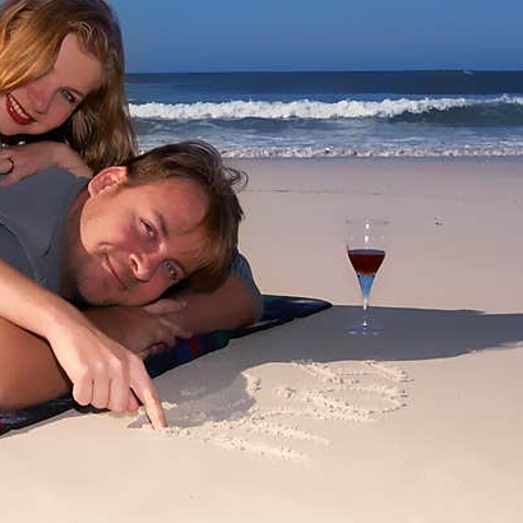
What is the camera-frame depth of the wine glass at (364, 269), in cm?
306.6
